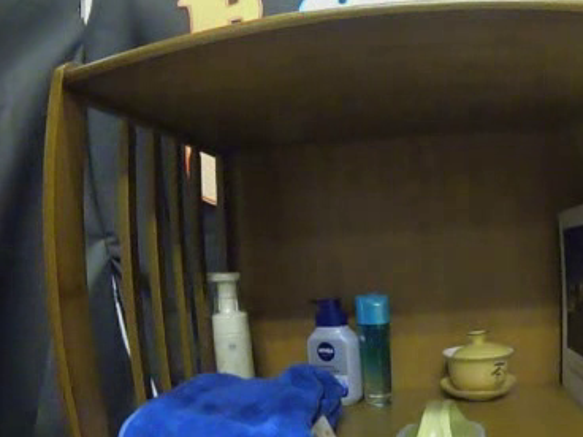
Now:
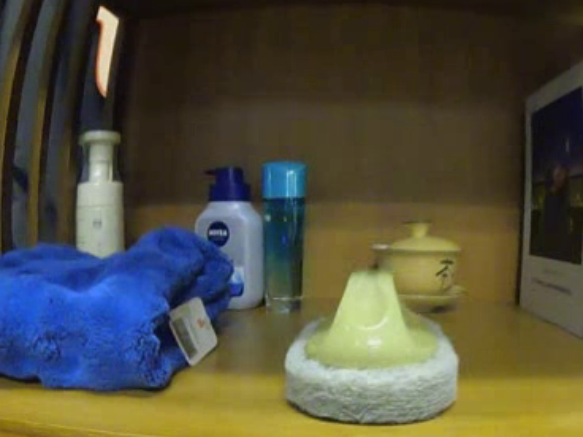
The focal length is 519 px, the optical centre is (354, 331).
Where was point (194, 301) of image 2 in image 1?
[321, 419]
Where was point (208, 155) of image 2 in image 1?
[307, 277]
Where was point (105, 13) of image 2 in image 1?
[204, 156]
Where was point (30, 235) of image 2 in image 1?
[185, 360]
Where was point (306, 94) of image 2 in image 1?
[381, 223]
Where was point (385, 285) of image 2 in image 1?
[444, 417]
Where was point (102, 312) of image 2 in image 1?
out of view
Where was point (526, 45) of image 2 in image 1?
[556, 159]
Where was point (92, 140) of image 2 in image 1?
[219, 280]
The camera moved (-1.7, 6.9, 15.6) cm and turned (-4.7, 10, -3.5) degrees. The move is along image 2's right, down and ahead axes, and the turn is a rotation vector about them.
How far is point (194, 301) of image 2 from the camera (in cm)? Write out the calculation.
Same point in image 1: (321, 419)
Lens distortion: too large to triangulate
Depth by eye ~ 30.4 cm
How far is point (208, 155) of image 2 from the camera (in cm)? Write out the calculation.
Same point in image 1: (307, 277)
Lens distortion: too large to triangulate
Depth by eye ~ 50.7 cm
